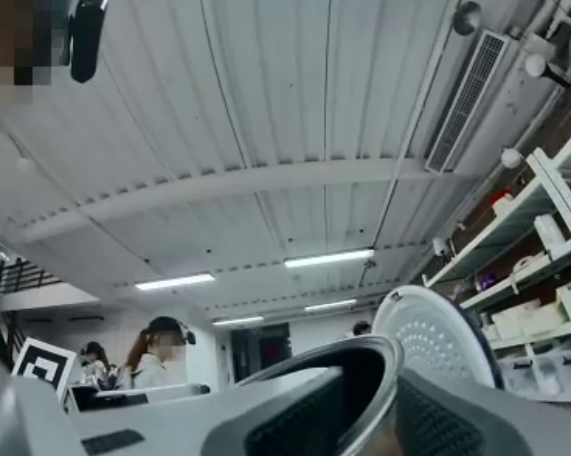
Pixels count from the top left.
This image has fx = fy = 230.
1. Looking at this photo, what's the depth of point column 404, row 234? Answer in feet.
10.9 ft
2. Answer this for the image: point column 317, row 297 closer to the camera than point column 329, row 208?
no
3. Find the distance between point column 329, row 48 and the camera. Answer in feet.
4.3 ft
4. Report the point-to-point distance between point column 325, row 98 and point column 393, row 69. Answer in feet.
1.7 ft
